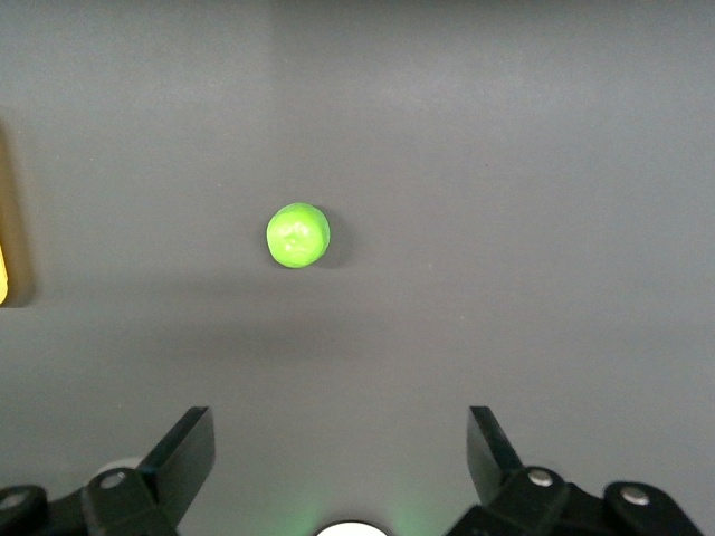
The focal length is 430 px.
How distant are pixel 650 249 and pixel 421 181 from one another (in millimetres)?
317

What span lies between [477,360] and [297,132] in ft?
1.28

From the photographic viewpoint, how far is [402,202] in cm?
55.4

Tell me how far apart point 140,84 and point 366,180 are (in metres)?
0.30

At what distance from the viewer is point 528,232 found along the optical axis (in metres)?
0.56

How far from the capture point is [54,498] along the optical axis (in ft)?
2.23

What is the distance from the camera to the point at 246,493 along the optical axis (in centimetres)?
67.2

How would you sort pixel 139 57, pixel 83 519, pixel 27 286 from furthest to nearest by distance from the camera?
pixel 27 286, pixel 139 57, pixel 83 519

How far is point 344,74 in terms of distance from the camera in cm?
51.6

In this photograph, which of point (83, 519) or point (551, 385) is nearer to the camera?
point (83, 519)

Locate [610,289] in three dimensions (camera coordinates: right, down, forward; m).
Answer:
(0.337, 0.027, 0.579)

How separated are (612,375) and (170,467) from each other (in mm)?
649

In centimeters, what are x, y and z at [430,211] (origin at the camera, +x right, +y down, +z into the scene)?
(9.0, -7.5, 55.6)

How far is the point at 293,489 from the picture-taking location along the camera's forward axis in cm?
66.9

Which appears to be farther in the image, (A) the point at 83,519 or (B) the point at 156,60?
(B) the point at 156,60

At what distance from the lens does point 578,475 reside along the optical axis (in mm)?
654

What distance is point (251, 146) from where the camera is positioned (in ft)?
1.77
